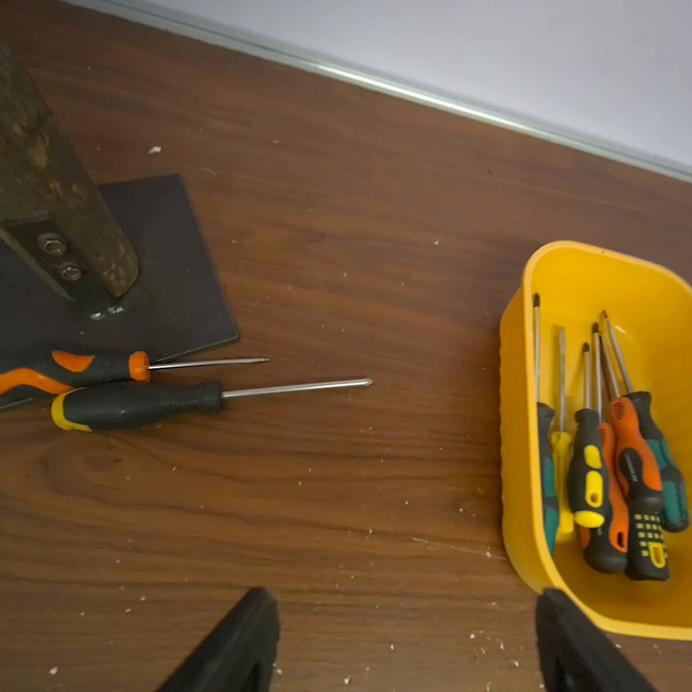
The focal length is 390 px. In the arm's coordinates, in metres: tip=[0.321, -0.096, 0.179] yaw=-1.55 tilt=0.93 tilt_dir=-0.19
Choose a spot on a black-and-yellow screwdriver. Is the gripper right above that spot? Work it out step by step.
Black-and-yellow screwdriver: at (126, 405)
Spot straight below the gripper: (330, 577)
Error right in the picture ≈ -0.127 m
Error up in the picture ≈ 0.087 m
Picture right, in the arm's axes = (cos(yaw), sin(yaw)) = (cos(-1.55), sin(-1.55)) = (0.021, -1.000)
Picture up, in the arm's axes = (-sin(yaw), cos(yaw)) = (1.000, 0.021)
Move = error right · picture right + error up · picture up = -0.127 · (0.021, -1.000) + 0.087 · (1.000, 0.021) = (0.084, 0.129) m
Target = tip + move = (0.321, -0.096) + (0.084, 0.129) = (0.405, 0.033) m
Length of the move = √(0.084² + 0.129²) = 0.154 m
Lined up (within 0.02 m)? 0.154 ≥ 0.02, so no
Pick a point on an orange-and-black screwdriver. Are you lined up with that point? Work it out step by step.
Orange-and-black screwdriver: at (34, 371)
Spot straight below the gripper: (330, 577)
Error right in the picture ≈ -0.175 m
Error up in the picture ≈ 0.100 m
Picture right, in the arm's axes = (cos(yaw), sin(yaw)) = (cos(-1.55), sin(-1.55)) = (0.021, -1.000)
Picture up, in the arm's axes = (-sin(yaw), cos(yaw)) = (1.000, 0.021)
Move = error right · picture right + error up · picture up = -0.175 · (0.021, -1.000) + 0.100 · (1.000, 0.021) = (0.096, 0.177) m
Target = tip + move = (0.321, -0.096) + (0.096, 0.177) = (0.417, 0.081) m
Length of the move = √(0.096² + 0.177²) = 0.201 m
Lined up (within 0.02 m)? 0.201 ≥ 0.02, so no
